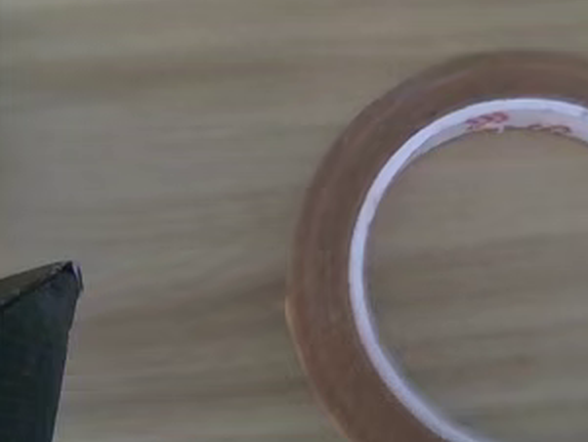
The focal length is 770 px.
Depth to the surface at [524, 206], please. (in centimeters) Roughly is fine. 18 centimeters.
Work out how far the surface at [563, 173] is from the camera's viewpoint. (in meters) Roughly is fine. 0.19 meters.
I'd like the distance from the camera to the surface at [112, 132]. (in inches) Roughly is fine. 7 inches.
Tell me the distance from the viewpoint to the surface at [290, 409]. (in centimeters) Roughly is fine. 17 centimeters.
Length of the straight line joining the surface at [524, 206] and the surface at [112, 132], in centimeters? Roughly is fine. 10 centimeters.
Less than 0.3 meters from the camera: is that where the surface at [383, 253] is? Yes.
